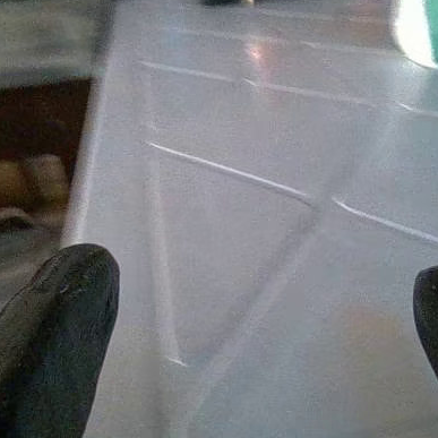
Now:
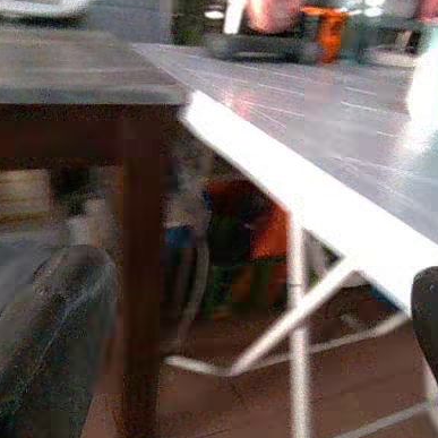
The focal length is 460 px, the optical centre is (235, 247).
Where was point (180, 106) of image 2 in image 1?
[89, 80]
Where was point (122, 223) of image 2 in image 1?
hidden
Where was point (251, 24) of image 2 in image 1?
out of view
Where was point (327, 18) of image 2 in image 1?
out of view
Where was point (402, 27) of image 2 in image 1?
out of view
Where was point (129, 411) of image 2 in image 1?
hidden
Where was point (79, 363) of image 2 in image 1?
on the gripper
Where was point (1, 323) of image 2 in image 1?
on the gripper
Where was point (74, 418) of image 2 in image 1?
on the gripper
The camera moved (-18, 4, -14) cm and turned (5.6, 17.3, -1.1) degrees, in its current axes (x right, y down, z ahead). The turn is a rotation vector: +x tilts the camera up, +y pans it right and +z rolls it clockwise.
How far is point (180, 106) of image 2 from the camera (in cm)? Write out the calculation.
In image 1: (89, 80)
Lens distortion: small
Without the rotation = (89, 80) rotated by (-5.6, -17.3, 1.1) degrees = (-74, 103)
Shift in x = -74 − 180 = -254 px
Pixels from centre = -74 − 235 = -309 px
Depth = (focal length × move right − pixels from centre × move ahead) / shift = (460 × (-18) − (-309) × (-14)) / (-254) = (-8280 − 4326) / (-254) = -12606 / (-254) = 49.6 cm
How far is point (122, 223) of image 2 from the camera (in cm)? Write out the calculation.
In image 1: hidden, so can't triangulate
Estimated depth ≈ 56.5 cm
